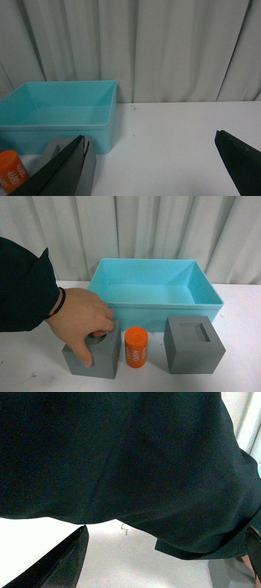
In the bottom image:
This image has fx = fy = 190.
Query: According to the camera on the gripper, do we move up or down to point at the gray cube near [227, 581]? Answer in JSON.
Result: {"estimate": "down"}
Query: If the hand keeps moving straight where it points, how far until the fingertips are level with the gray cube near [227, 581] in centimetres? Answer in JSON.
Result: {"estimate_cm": 10}
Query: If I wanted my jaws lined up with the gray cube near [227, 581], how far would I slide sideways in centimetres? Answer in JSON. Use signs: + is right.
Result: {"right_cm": 11}
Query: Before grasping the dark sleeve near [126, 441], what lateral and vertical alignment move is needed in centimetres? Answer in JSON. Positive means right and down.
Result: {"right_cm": -2, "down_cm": -4}
